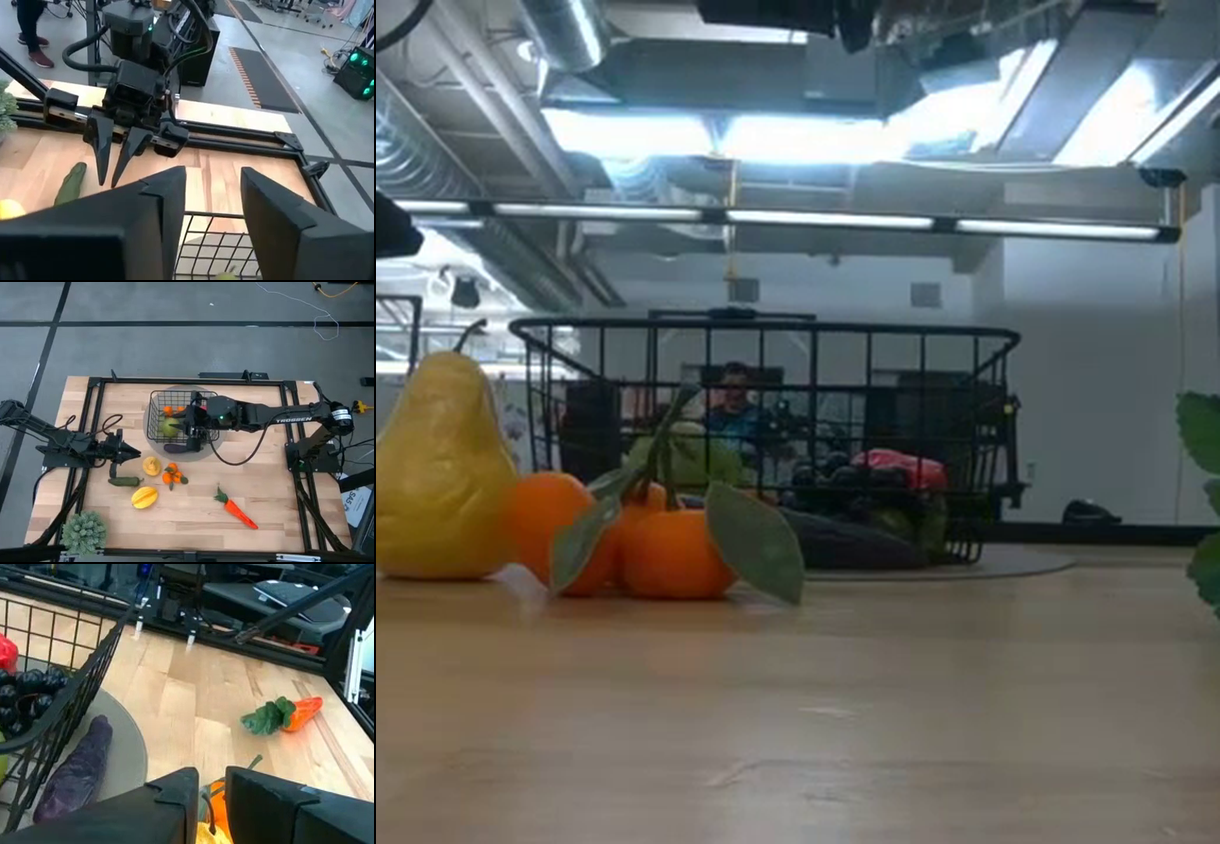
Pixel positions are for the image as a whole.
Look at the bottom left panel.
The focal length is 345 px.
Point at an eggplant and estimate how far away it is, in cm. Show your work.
Position in the image: (74, 767)
Endpoints: (61, 763), (99, 790)
Size in pixels = sqrt((99 - 61)^2 + (790 - 763)^2) = 47 px
Physical size ≈ 3.5 cm
Depth = focal length * physical size / size in pixels = 345 * 3.5 / 47 = 25.7 cm
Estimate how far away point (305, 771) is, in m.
0.417
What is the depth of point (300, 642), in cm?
80.7
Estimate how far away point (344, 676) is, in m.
0.683
